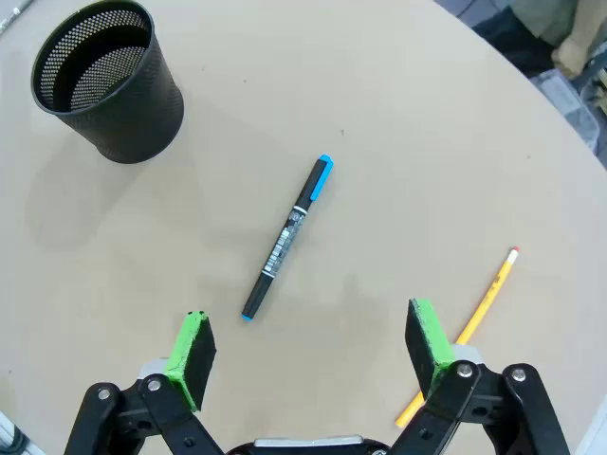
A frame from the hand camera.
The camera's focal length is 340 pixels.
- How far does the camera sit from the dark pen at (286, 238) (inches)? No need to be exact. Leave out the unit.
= 9
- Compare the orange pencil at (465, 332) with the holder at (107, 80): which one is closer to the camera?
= holder
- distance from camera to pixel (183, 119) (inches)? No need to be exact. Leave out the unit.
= 10
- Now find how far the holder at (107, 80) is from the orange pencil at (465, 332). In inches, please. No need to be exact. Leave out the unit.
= 14
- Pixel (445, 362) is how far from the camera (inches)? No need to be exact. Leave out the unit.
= 4
